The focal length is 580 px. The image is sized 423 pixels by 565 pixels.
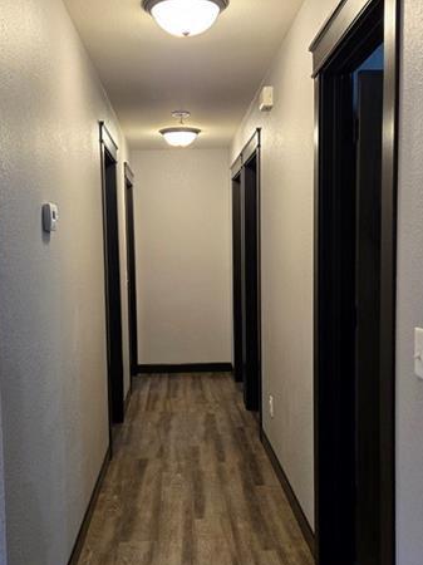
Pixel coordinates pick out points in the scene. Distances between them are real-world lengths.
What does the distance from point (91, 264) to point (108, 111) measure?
1473 mm

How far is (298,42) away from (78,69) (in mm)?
1040

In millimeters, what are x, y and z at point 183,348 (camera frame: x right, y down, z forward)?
(-308, 726, 6341)

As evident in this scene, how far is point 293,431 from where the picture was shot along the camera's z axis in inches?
116

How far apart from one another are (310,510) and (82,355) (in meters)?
1.25

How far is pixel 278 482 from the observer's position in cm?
331

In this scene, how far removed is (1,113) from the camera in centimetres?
152

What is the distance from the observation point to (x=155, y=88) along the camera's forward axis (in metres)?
3.84

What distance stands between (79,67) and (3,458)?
204 centimetres

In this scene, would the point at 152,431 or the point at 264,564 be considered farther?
the point at 152,431

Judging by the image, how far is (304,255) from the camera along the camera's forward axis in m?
2.58

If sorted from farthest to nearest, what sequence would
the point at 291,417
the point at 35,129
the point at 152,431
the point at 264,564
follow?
the point at 152,431 > the point at 291,417 > the point at 264,564 > the point at 35,129

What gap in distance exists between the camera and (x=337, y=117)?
223 centimetres

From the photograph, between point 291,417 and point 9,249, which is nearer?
point 9,249

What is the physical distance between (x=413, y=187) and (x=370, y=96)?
3.01 feet

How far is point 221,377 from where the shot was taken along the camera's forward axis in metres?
6.10

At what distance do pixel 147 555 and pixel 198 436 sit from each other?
5.48 ft

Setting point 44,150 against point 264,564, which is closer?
point 44,150

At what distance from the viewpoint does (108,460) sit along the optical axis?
359cm

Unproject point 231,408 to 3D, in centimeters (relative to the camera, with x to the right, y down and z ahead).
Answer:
(17, 107, 490)

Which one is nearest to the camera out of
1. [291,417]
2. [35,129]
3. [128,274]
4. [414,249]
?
[414,249]

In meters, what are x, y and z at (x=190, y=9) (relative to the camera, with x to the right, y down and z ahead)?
(-0.09, -1.11, 2.39)

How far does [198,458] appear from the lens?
373 centimetres
